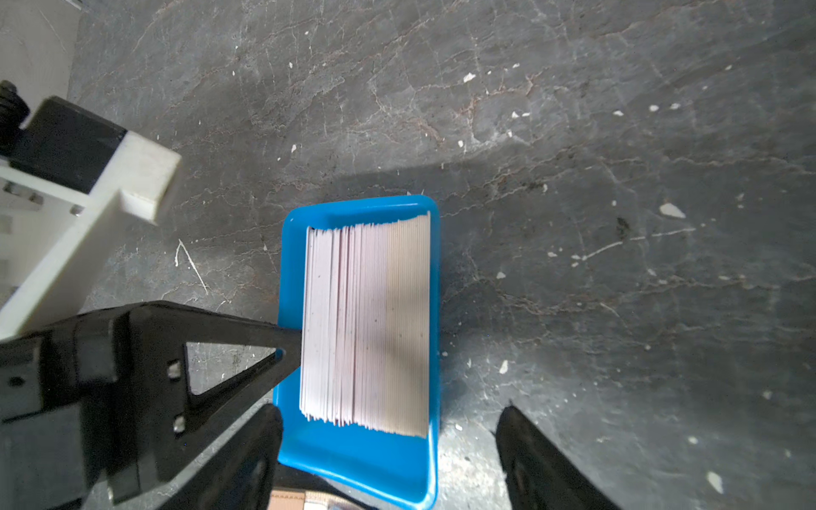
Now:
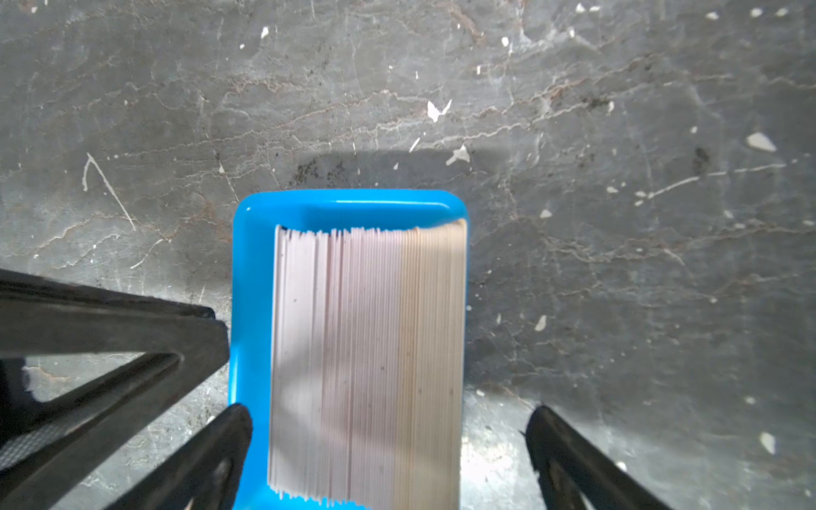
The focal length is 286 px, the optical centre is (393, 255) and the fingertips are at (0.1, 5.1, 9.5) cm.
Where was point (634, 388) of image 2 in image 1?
[587, 426]
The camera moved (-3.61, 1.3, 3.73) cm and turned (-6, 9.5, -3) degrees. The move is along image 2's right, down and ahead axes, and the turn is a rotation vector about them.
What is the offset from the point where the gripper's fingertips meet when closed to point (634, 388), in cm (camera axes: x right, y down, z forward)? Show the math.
In image 1: (587, 426)
Lens distortion: small
Without the rotation = (587, 426) rotated by (6, -9.5, 3) degrees = (509, 383)
Shift in x = 509 − 634 = -125 px
Pixels from centre = 509 − 393 = 116 px
Depth = (focal length × move right − pixels from centre × move ahead) ÷ shift = (286 × (-3.61) − 116 × 3.73) ÷ (-125) = (-1032.46 − 432.68) ÷ (-125) = -1465.14 ÷ (-125) = 11.7 cm
Right of the camera ≈ 9.9 cm
Down from the camera ≈ 5.1 cm
Offset = (right, down, depth) − fingertips = (9.9, 5.1, 11.7) − (0.1, 5.1, 9.5) = (9.8, 0.0, 2.2) cm
Between the fingers? no
